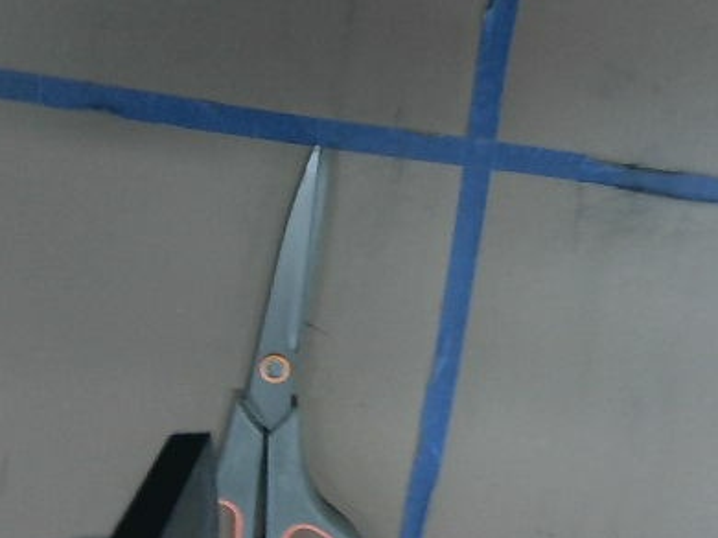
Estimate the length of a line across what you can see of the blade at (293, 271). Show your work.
Real size ≈ 10.5 cm
Endpoints: (263, 423), (318, 149)
Size in the image = √((318 - 263)² + (423 - 149)²) = 279 px
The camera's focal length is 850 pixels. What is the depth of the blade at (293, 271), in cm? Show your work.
Distance from the camera = focal length · real size / size in the image = 850 · 10.5 / 279 = 32.0 cm
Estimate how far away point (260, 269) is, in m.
0.305
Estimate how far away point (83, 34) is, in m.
0.284
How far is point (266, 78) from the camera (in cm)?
28.9
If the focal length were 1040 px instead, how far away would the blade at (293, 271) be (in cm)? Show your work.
Distance from the camera = focal length · real size / size in the image = 1040 · 10.5 / 279 = 39.1 cm
